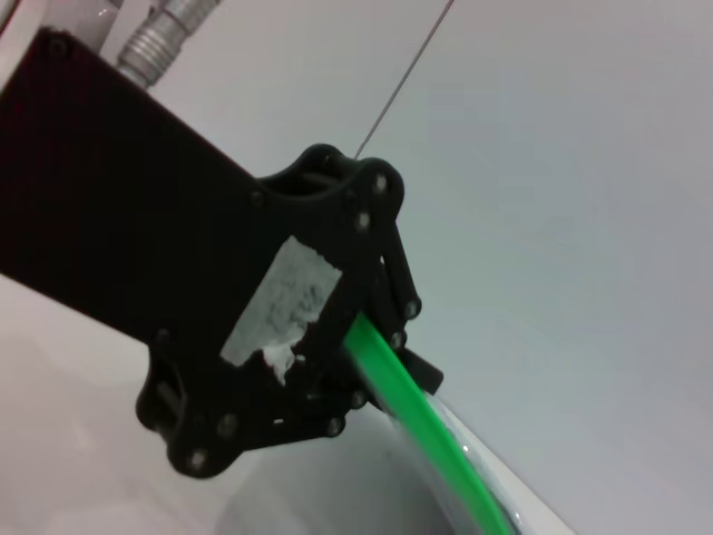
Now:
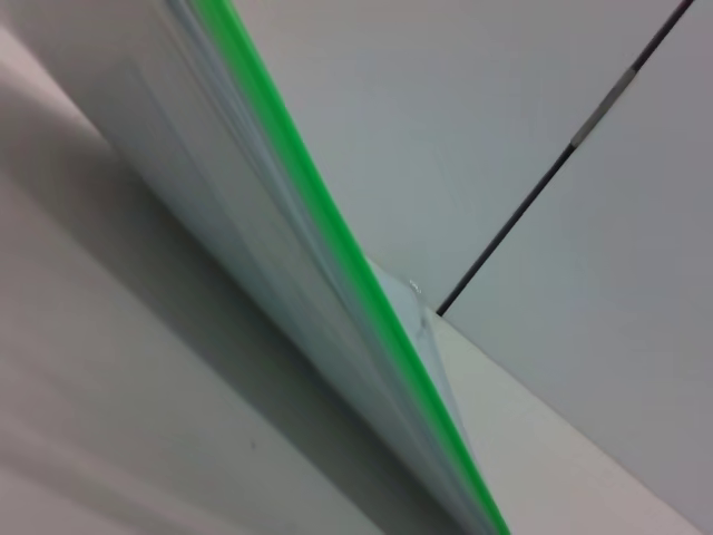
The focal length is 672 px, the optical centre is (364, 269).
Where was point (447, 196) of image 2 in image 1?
out of view
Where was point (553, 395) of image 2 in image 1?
out of view
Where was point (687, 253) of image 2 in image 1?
out of view
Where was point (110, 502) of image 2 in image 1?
out of view
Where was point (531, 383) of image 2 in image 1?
out of view
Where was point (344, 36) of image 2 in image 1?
[624, 367]
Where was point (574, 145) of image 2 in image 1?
out of view
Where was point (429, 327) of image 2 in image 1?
out of view
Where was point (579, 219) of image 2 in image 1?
out of view
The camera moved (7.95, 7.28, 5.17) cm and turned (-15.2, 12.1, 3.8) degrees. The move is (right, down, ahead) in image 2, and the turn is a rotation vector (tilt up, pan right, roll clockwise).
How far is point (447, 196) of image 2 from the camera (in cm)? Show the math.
Match in image 1: out of view, so can't triangulate
Estimated depth ≈ 38.4 cm
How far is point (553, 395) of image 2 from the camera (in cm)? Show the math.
Match in image 1: out of view, so can't triangulate
Estimated depth ≈ 38.2 cm
